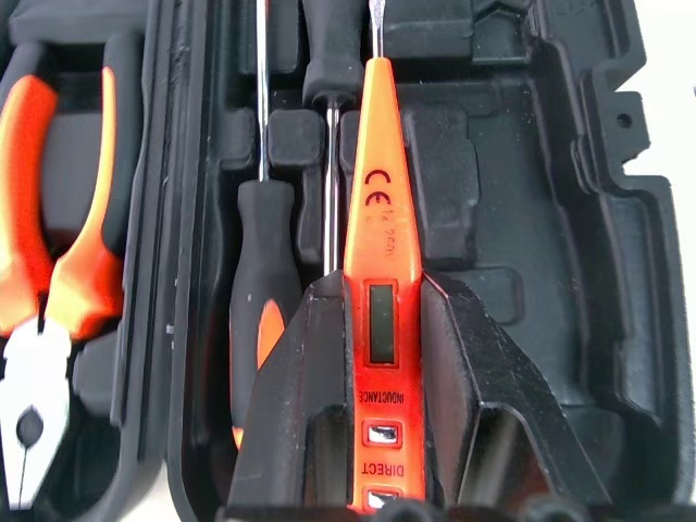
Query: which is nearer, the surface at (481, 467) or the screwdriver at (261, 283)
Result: That's the surface at (481, 467).
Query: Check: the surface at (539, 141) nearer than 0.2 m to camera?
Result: Yep
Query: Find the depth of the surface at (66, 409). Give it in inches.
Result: Maybe 4.9 in.
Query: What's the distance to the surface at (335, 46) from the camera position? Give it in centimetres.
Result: About 14.2 cm.
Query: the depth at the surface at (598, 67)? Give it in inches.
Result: The depth is 5.2 in.
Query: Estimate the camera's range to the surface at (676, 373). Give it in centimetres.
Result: Maybe 11.5 cm.
